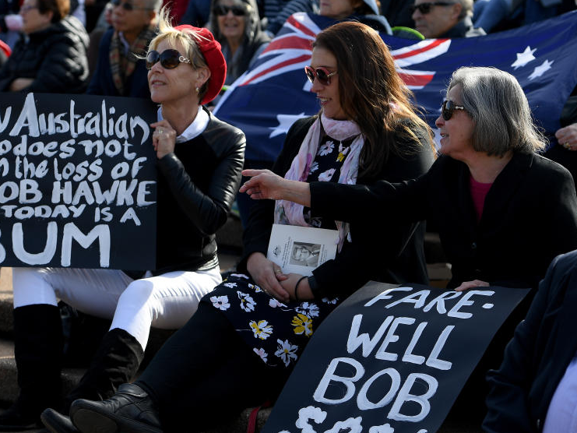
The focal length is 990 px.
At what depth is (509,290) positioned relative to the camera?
3484 mm

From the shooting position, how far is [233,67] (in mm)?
6947

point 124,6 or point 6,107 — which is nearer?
point 6,107

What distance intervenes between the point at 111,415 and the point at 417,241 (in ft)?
5.02

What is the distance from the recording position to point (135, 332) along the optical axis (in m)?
3.88

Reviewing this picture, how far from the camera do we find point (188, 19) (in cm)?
839

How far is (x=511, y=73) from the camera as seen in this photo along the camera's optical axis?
5.36 m

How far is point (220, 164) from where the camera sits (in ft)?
14.4

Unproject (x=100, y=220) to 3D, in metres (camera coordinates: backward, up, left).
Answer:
(-4.38, -0.02, 0.84)

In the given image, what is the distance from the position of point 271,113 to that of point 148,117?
5.00 feet

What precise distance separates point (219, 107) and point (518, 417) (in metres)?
3.71

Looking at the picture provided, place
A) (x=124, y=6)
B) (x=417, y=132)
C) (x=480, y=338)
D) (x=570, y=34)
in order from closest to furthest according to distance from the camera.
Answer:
1. (x=480, y=338)
2. (x=417, y=132)
3. (x=570, y=34)
4. (x=124, y=6)

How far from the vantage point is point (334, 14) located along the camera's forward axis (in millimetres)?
6139

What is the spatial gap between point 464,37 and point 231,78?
6.01 ft

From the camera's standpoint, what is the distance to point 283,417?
349 cm

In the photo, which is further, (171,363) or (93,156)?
(93,156)

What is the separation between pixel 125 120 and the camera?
4.45m

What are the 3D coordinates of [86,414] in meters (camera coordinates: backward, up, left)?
(-3.35, -0.67, 0.69)

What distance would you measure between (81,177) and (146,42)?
286cm

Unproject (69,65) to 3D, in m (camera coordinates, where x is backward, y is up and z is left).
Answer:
(-7.59, 1.17, 1.69)

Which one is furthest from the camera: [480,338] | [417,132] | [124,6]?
[124,6]

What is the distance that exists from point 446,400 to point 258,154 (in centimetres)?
271

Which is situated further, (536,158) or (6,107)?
(6,107)
